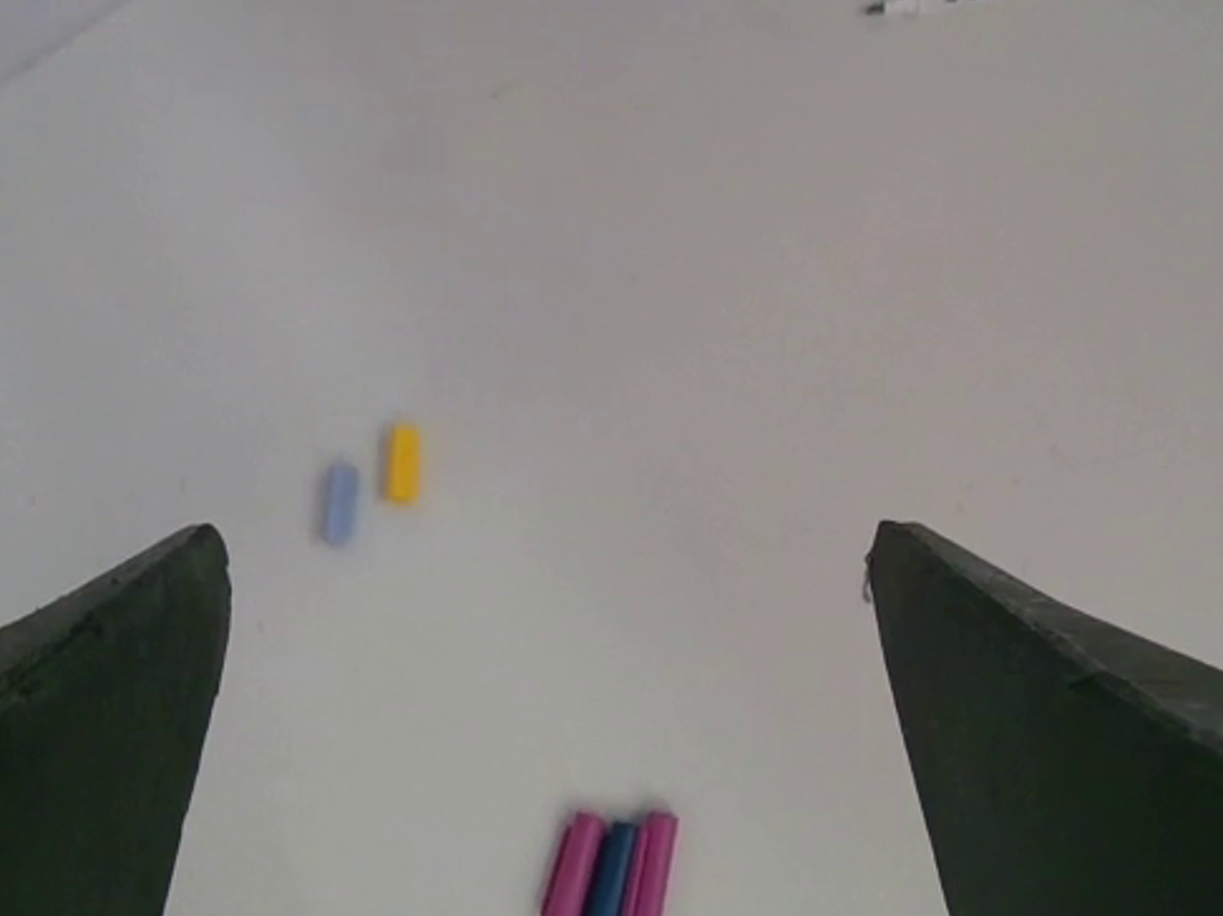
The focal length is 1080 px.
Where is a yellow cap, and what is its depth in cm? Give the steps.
Position in the image: (401, 461)
Edge pixels: (402, 421), (402, 504)
Size in pixels = 504 − 421 = 83 px
True size ≈ 3.4 cm
Distance = focal length × true size / size in pixels = 1080 × 3.4 / 83 = 44.2 cm
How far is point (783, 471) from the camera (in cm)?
40.7
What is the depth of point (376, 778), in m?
0.40
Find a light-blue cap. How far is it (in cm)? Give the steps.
Position in the image: (338, 504)
Edge pixels: (336, 545), (344, 465)
Size in pixels = √((344 − 336)² + (545 − 465)²) = 80 px
True size ≈ 3.3 cm
Distance = focal length × true size / size in pixels = 1080 × 3.3 / 80 = 44.5 cm
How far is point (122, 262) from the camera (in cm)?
50.0
